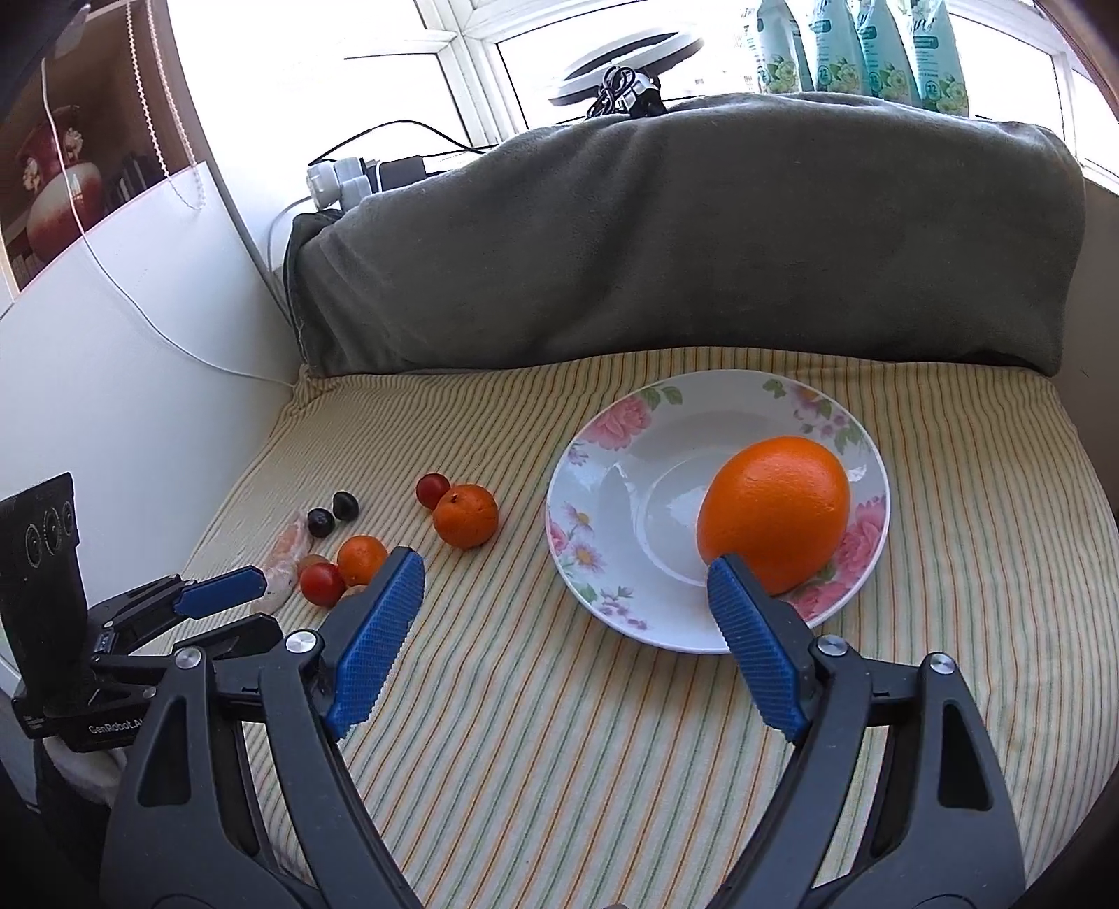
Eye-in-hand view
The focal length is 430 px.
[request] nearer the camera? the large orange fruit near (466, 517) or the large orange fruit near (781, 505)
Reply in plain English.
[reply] Closer: the large orange fruit near (781, 505)
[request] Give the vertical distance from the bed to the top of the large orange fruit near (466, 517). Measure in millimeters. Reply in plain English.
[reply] It reaches 29 mm.
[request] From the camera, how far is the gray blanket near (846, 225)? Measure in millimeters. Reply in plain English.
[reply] Approximately 208 mm.
